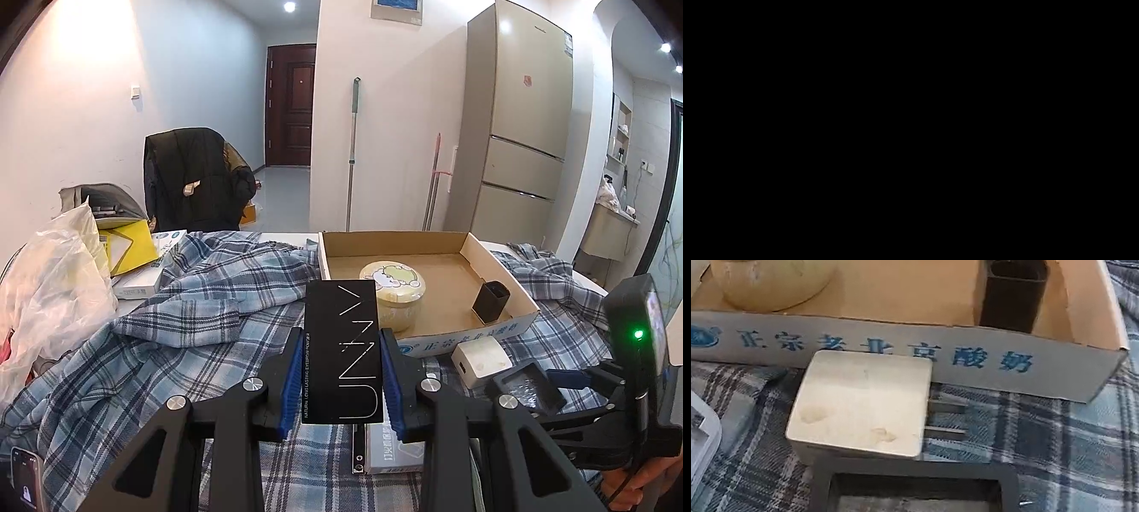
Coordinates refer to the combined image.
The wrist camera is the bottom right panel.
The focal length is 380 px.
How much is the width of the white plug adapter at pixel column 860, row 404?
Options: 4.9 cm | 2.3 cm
4.9 cm
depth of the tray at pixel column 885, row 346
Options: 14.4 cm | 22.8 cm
14.4 cm
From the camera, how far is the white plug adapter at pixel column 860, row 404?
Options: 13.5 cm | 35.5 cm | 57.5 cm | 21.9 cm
13.5 cm
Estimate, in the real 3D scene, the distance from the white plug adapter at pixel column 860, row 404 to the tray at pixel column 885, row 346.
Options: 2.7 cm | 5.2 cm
2.7 cm
